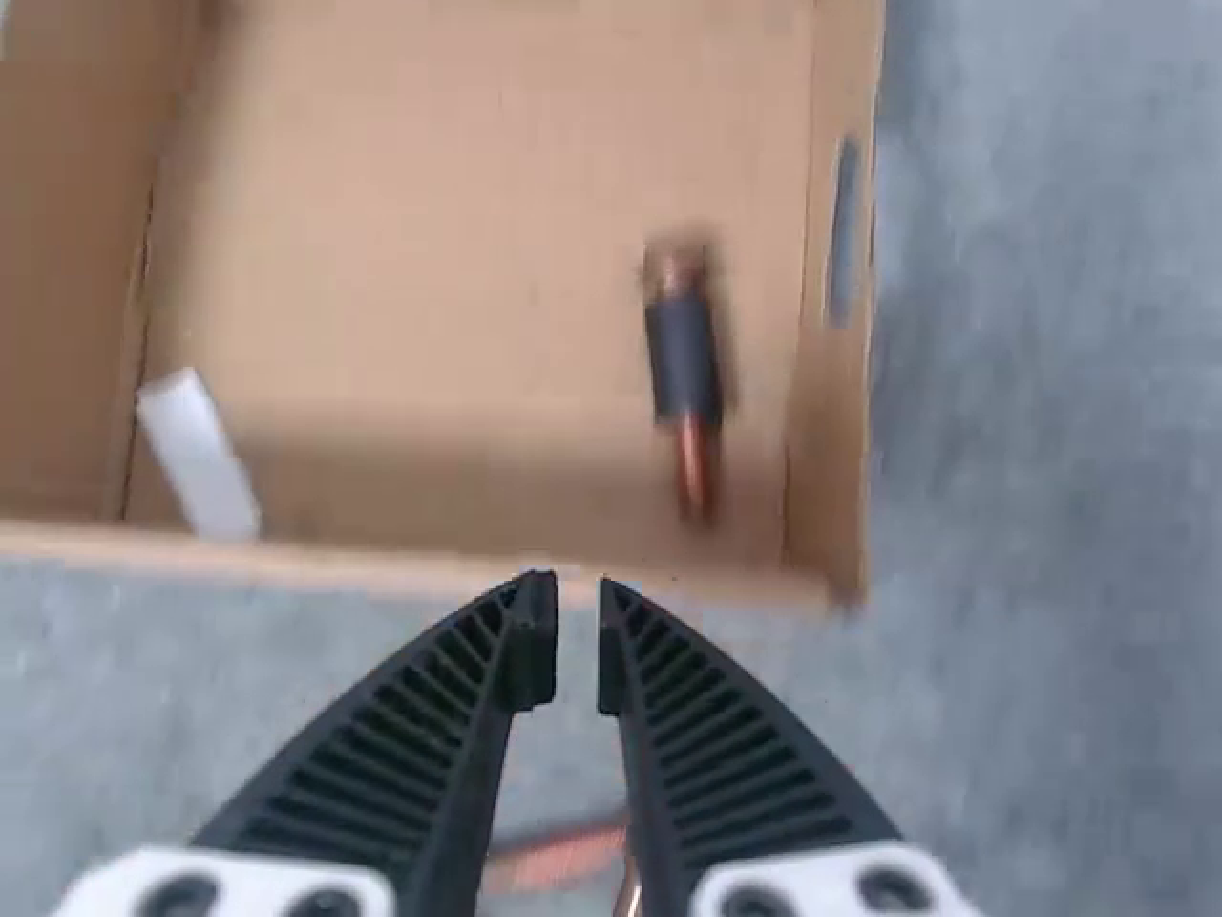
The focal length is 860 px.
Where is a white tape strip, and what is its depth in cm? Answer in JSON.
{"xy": [197, 455], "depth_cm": 23.6}
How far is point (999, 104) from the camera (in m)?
0.244
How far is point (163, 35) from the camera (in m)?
0.246
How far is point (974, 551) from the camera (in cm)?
22.6
